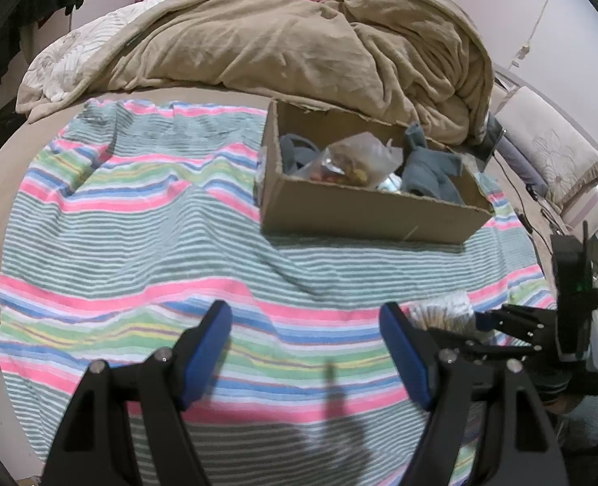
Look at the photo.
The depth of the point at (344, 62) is 393 millimetres.
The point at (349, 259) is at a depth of 208 millimetres.
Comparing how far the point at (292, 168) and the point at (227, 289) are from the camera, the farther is the point at (292, 168).
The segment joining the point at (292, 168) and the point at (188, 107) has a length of 197 millimetres.
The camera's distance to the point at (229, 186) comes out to 206 millimetres.
